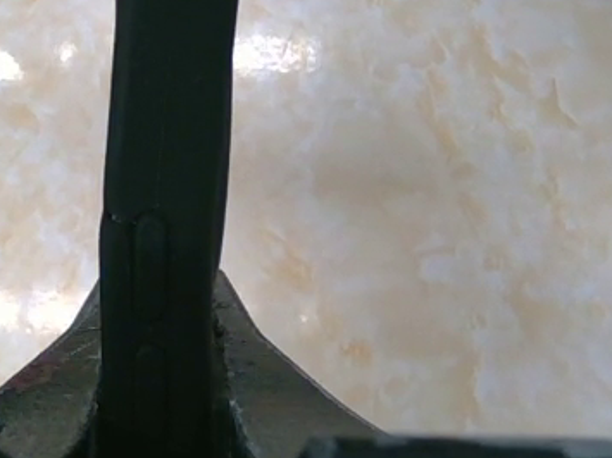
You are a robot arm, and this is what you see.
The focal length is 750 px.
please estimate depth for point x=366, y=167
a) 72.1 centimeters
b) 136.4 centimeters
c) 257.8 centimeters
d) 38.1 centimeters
d
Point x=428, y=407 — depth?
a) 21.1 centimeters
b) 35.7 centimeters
b
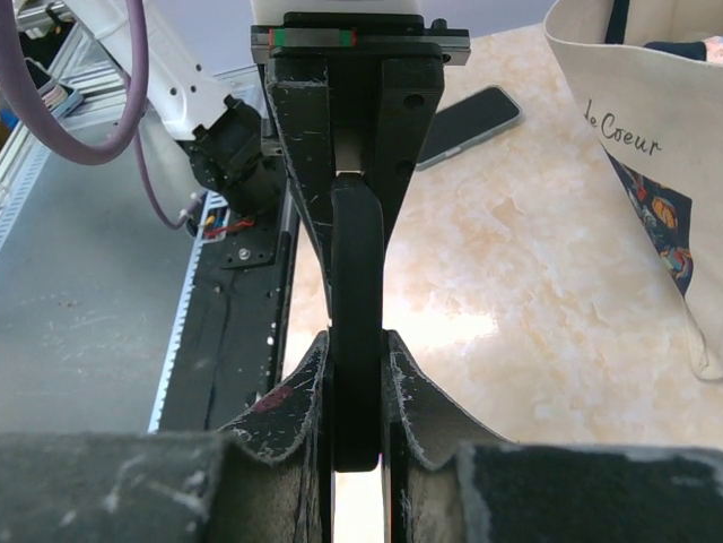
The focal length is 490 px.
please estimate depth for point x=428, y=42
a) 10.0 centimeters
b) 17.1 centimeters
b
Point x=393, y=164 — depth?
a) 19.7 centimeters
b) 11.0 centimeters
a
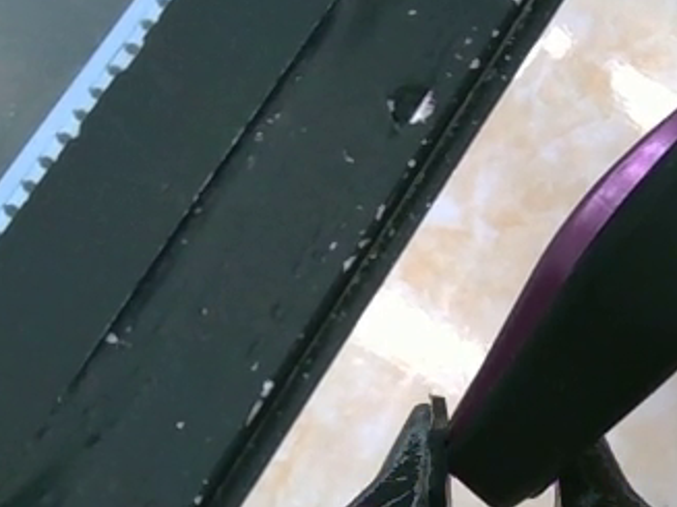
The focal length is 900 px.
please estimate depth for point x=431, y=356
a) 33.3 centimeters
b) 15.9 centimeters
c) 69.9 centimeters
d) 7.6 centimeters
a
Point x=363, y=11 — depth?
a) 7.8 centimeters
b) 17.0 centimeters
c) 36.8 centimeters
c
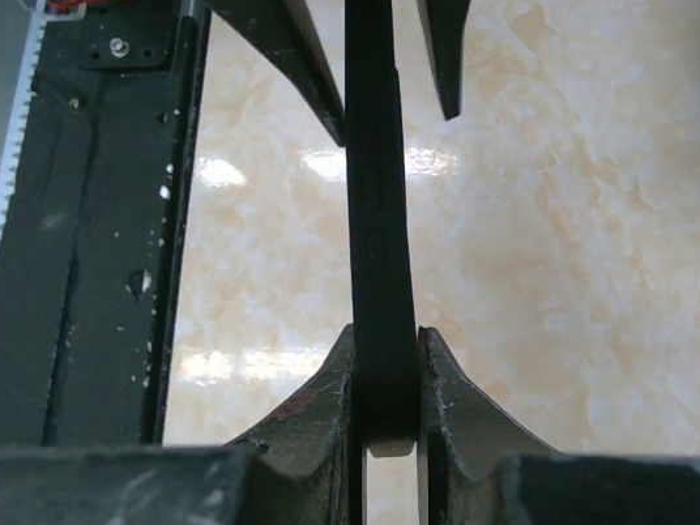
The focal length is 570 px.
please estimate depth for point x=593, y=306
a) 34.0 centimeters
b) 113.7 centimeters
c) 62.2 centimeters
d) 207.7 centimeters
a
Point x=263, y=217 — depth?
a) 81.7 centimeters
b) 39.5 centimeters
b
